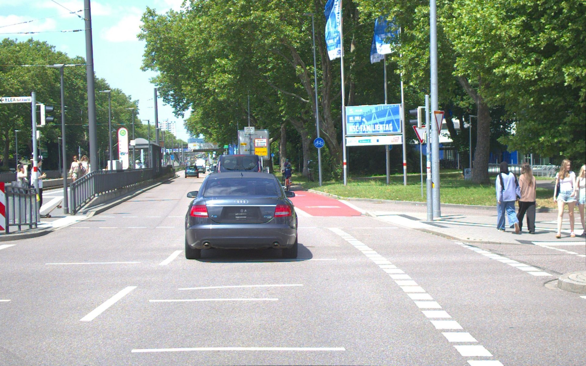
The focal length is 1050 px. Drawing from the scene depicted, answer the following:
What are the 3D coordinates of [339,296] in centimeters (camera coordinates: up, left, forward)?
(-135, -57, 1214)

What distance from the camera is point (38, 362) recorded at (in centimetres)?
801

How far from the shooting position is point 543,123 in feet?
126

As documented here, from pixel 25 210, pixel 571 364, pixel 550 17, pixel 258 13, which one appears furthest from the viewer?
pixel 258 13

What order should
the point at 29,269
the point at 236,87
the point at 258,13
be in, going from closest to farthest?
the point at 29,269, the point at 258,13, the point at 236,87

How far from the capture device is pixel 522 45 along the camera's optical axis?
38.3m

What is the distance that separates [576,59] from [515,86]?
602 cm

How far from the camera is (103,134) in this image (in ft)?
142

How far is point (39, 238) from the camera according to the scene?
2182 cm

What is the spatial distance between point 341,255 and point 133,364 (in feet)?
32.6

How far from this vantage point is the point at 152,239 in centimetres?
2138

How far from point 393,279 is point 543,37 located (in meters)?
25.2

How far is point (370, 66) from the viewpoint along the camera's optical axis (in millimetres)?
63849

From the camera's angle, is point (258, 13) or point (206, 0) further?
point (206, 0)

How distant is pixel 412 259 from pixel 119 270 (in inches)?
191

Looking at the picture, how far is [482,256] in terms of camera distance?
17.5 metres

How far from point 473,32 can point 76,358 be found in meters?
32.1

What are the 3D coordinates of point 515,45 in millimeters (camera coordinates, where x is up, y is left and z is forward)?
(4869, -8207, 38188)

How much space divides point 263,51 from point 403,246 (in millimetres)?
47094

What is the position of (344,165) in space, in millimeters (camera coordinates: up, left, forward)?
(865, -3394, 66556)

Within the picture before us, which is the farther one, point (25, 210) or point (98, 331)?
point (25, 210)

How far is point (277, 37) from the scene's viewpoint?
5623cm

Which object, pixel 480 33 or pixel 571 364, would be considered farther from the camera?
pixel 480 33
